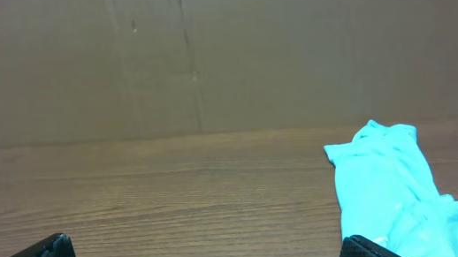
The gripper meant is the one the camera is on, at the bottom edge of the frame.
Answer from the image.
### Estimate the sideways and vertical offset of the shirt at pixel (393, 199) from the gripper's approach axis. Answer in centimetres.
right 23.8; down 14.3

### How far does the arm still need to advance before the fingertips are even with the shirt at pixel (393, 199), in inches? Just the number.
9.1

